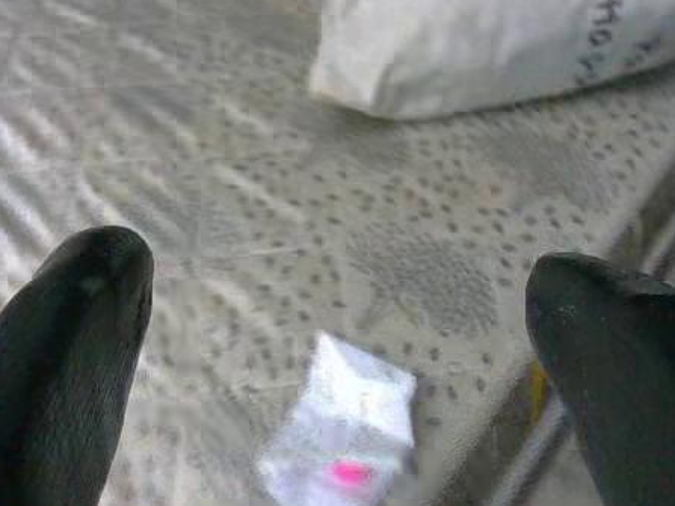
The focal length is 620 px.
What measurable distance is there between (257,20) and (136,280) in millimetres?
551

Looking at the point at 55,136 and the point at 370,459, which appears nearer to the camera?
the point at 370,459

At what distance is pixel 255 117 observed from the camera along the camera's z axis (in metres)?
0.510

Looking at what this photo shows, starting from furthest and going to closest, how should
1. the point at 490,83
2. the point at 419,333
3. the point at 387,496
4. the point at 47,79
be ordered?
the point at 47,79
the point at 490,83
the point at 419,333
the point at 387,496

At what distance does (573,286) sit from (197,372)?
0.317 m

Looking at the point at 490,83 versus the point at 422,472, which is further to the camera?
the point at 490,83

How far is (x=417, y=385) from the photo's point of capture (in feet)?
1.238

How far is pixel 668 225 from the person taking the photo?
1.717 ft

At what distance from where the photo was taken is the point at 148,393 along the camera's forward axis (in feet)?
1.214

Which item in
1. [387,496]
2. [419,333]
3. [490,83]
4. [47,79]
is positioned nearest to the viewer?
[387,496]

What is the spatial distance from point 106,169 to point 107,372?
0.430 m

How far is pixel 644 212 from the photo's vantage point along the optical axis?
1.536 feet

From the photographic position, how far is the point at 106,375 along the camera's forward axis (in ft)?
0.267

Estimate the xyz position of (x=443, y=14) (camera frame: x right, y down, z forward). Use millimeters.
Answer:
(73, -167, 429)

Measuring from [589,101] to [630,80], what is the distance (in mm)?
50

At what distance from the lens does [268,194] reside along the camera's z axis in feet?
1.511

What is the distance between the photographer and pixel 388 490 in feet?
1.124

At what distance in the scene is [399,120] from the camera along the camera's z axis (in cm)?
50.5

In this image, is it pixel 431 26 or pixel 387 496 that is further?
pixel 431 26

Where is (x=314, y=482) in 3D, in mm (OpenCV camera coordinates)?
(-12, 121, 330)

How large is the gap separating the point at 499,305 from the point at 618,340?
13.26 inches

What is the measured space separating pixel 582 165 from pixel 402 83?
15.5cm

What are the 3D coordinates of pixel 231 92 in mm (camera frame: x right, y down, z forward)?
(-92, -139, 527)
